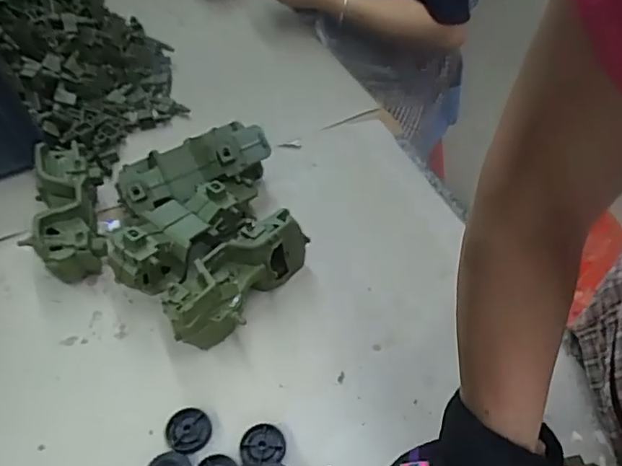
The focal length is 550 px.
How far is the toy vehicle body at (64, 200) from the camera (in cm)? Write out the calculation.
Endpoints: (73, 141), (77, 282)
Actual size ~ 17.0 cm
Size in the image = sqrt((77 - 73)**2 + (282 - 141)**2) = 141 px
Distance from the camera = focal length * actual size / size in the image = 550 * 17.0 / 141 = 66.3 cm
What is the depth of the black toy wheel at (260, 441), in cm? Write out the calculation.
Endpoints: (239, 444), (286, 444)
Actual size ~ 4.5 cm
Size in the image = 286 - 239 = 47 px
Distance from the camera = focal length * actual size / size in the image = 550 * 4.5 / 47 = 52.7 cm
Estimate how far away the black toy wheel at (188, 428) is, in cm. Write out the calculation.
Endpoints: (164, 431), (212, 431)
Actual size ~ 4.7 cm
Size in the image = 212 - 164 = 48 px
Distance from the camera = focal length * actual size / size in the image = 550 * 4.7 / 48 = 53.9 cm
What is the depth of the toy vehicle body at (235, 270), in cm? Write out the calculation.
Endpoints: (174, 333), (295, 220)
Actual size ~ 18.4 cm
Size in the image = sqrt((295 - 174)**2 + (333 - 220)**2) = 166 px
Distance from the camera = focal length * actual size / size in the image = 550 * 18.4 / 166 = 61.0 cm
